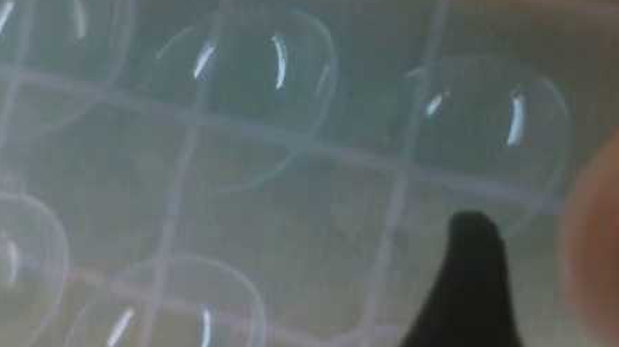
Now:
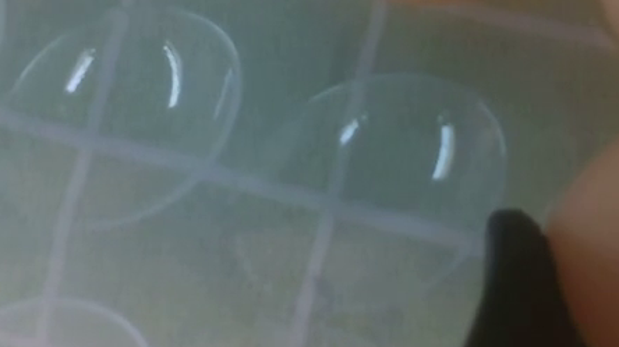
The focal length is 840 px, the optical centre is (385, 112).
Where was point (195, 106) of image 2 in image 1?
[298, 87]
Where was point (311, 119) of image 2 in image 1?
[399, 96]
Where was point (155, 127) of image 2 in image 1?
[264, 106]
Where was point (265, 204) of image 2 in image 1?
[359, 170]
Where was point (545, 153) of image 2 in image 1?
[607, 122]
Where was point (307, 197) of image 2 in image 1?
[396, 164]
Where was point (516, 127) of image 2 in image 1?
[580, 99]
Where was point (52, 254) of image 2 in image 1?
[176, 217]
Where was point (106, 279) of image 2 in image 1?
[223, 238]
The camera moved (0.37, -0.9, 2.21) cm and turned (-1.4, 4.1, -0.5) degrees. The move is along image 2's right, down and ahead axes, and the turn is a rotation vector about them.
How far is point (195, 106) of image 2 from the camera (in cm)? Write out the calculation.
In image 1: (298, 87)
Lens distortion: small
Corrected for the turn = (298, 87) rotated by (1.4, -4.1, 0.5) degrees = (237, 65)
Parallax in x = 237 - 195 = 42 px
Pixels from centre = 237 - 385 = -148 px
Depth = (focal length · move right - pixels from centre · move ahead) / parallax = (840 · 0.37 - (-148) · 2.21) / 42 = (310.8 - (-327.08)) / 42 = 637.88 / 42 = 15.2 cm
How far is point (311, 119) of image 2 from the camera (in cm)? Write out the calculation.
In image 1: (399, 96)
Lens distortion: small
Corrected for the turn = (399, 96) rotated by (1.4, -4.1, 0.5) degrees = (339, 75)
Parallax in y = 75 - 119 = -44 px
Pixels from centre = 75 - 112 = -37 px
Depth = (focal length · move down - pixels from centre · move ahead) / parallax = (840 · (-0.9) - (-37) · 2.21) / (-44) = (-756 - (-81.77)) / (-44) = -674.23 / (-44) = 15.3 cm
